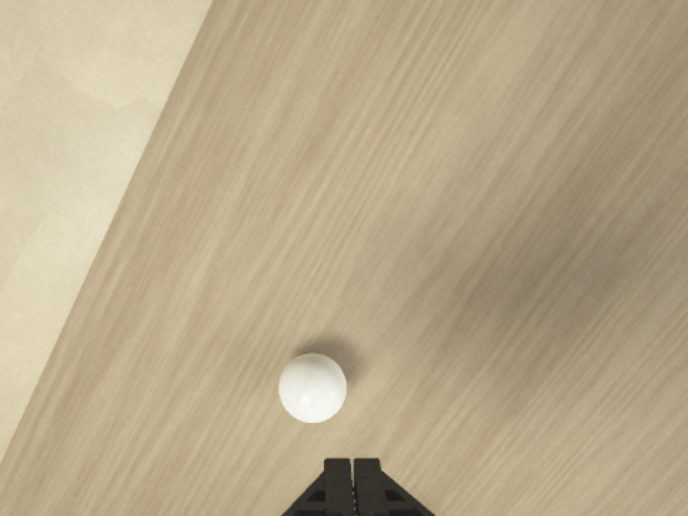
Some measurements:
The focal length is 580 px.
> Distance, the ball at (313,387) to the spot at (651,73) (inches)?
I get 6 in.
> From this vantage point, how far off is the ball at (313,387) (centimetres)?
It's about 21 cm away.
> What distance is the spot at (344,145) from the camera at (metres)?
About 0.21 m from the camera.
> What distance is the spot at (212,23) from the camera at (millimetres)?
It's 195 mm away.
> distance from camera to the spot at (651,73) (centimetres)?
Roughly 21 cm from the viewpoint.
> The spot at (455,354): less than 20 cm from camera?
No
